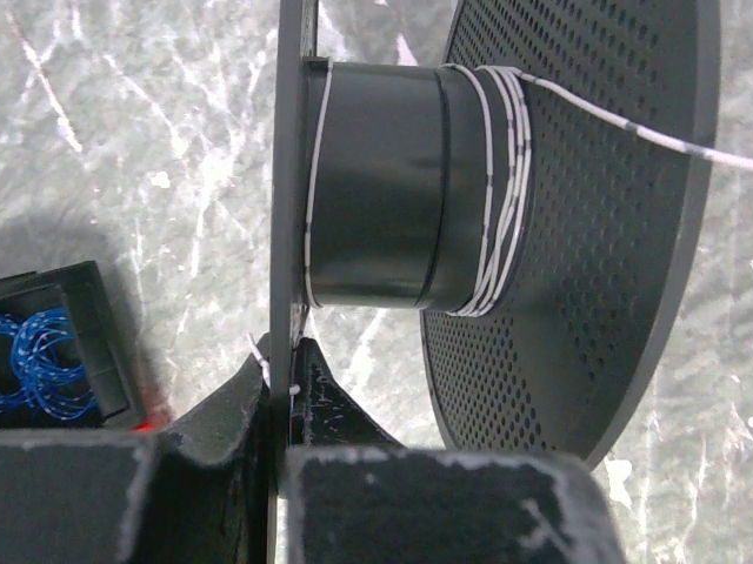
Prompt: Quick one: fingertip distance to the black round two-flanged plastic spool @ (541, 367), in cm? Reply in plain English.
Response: From the end effector fingertips to the black round two-flanged plastic spool @ (541, 367) it is 6.7 centimeters.

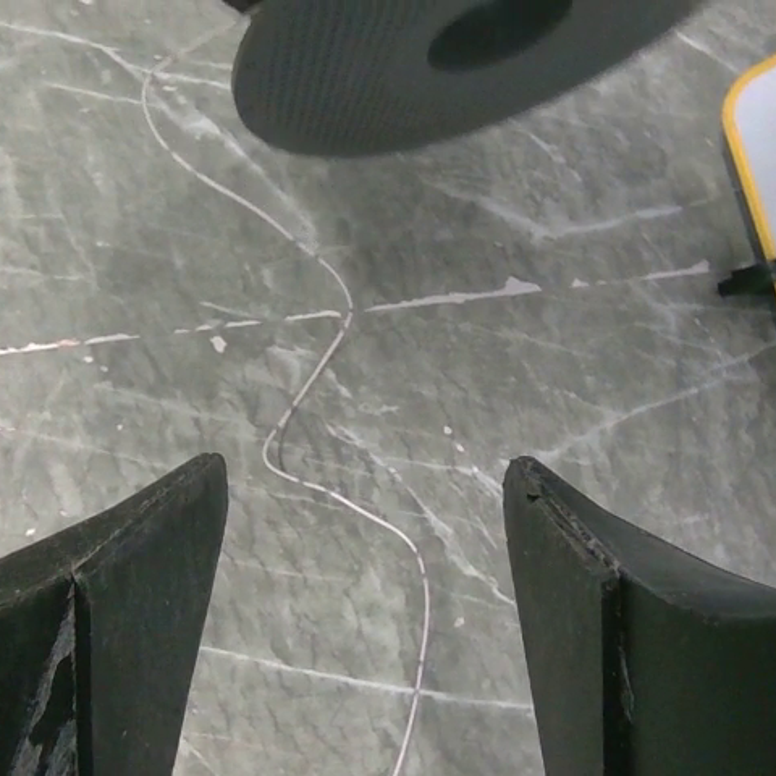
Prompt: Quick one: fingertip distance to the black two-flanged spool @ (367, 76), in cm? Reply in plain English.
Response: From the end effector fingertips to the black two-flanged spool @ (367, 76) it is 14.9 centimeters.

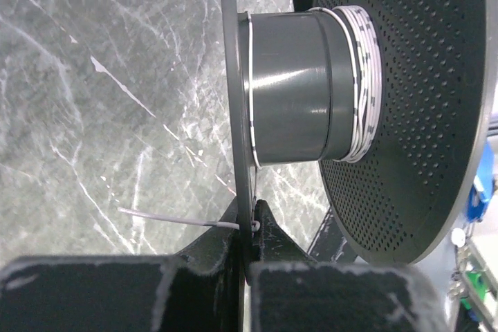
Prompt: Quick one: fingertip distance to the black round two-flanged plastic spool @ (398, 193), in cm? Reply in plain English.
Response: From the end effector fingertips to the black round two-flanged plastic spool @ (398, 193) it is 6.7 centimeters.

